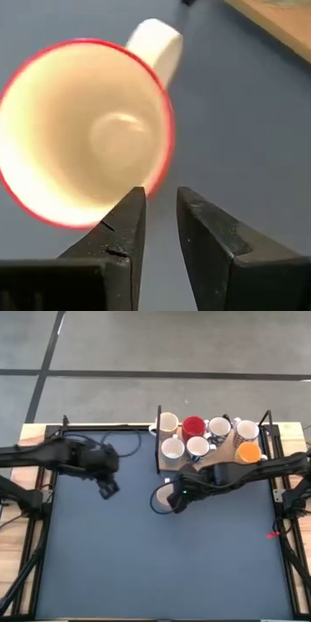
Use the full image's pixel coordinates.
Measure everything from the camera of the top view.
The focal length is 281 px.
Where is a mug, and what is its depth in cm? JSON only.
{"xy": [81, 129], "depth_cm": 17.6}
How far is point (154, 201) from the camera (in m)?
0.234
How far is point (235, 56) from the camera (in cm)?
23.2
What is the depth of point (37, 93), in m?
0.146
